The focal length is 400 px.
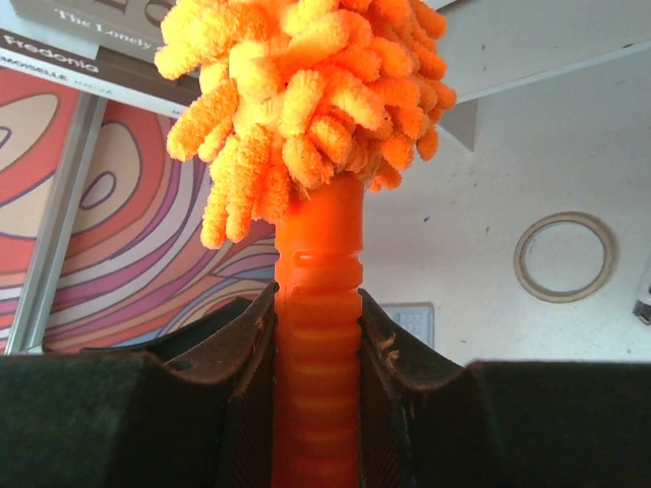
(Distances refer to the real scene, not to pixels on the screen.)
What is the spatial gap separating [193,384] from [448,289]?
488 mm

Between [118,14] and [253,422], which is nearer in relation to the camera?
[253,422]

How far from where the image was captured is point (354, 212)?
0.353 ft

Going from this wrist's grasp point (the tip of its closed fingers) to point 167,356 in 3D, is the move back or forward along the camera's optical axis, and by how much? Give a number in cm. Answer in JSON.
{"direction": "forward", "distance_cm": 13.1}

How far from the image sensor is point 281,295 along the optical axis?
10.9cm

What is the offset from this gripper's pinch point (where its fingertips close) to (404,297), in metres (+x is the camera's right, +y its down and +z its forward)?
(0.109, 0.049, 0.394)

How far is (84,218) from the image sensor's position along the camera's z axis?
53.4 cm

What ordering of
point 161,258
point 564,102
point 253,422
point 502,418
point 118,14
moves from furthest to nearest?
point 161,258, point 564,102, point 118,14, point 253,422, point 502,418

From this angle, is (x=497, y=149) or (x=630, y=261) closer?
(x=630, y=261)

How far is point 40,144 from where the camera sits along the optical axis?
0.499m

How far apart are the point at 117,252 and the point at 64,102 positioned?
20.5 cm

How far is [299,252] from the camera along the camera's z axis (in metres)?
0.105

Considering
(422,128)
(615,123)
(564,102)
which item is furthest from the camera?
(564,102)

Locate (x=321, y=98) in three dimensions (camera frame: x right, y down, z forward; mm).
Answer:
(-1, -33, 87)

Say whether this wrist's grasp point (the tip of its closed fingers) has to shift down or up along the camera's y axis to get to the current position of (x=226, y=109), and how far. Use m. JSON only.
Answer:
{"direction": "up", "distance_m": 0.052}

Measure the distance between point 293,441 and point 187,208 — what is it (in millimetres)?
580

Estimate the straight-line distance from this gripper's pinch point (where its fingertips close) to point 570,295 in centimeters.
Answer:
34.9

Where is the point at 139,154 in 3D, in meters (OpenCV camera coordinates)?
(-0.267, -0.137, 0.580)

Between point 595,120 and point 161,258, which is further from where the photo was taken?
point 161,258

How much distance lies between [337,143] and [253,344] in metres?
0.048

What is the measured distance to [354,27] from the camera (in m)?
0.086

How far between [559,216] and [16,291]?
63.2cm

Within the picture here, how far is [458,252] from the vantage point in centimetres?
50.1

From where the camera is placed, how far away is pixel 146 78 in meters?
0.387

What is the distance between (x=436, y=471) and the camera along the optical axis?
0.162 ft

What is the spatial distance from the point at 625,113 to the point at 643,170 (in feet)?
0.214

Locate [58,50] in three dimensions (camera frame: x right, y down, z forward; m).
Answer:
(-0.241, -0.180, 0.362)
